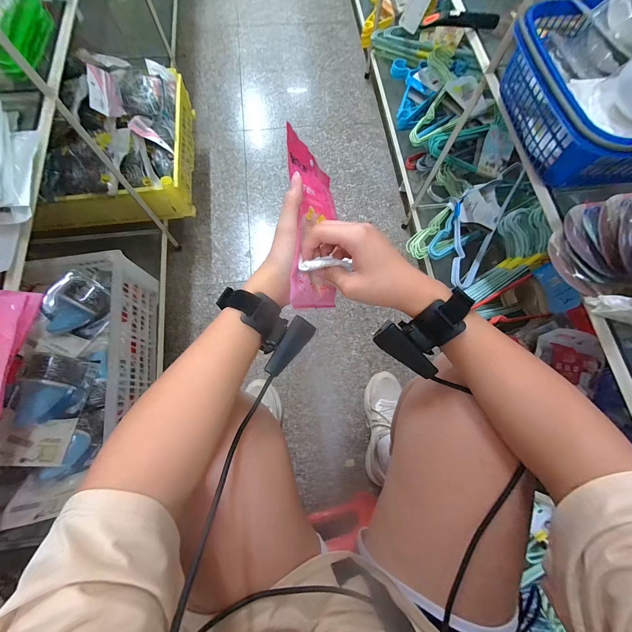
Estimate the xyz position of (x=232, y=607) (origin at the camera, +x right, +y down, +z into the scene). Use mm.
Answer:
(-80, 280, 263)

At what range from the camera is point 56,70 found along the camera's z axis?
45.0 centimetres

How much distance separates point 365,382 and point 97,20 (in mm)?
2051

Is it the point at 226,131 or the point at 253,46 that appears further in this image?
the point at 253,46

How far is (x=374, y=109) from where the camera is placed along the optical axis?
3.471ft

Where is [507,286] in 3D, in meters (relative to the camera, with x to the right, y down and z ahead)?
(0.419, -0.065, 0.599)

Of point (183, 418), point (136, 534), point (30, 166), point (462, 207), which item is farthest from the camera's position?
point (462, 207)

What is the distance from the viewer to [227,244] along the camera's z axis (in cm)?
85.7

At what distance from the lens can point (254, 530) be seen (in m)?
0.27

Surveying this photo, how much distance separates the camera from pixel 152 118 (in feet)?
2.20

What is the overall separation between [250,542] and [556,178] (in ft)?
1.88

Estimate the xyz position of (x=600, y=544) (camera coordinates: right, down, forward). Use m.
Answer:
(0.202, 0.162, 0.194)

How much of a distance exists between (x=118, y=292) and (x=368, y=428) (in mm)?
648

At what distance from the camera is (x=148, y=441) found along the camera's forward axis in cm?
20.3

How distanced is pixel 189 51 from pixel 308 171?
1349 mm

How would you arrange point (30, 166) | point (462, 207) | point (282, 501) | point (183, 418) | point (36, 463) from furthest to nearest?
point (462, 207) > point (36, 463) > point (30, 166) > point (282, 501) > point (183, 418)

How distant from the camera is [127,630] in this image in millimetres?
143

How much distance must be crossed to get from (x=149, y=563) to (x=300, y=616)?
0.23m

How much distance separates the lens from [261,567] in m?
0.27

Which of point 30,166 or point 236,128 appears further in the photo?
point 236,128

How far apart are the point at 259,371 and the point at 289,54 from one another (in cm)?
130.8

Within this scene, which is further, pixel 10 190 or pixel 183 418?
pixel 10 190

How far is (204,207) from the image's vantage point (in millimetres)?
898
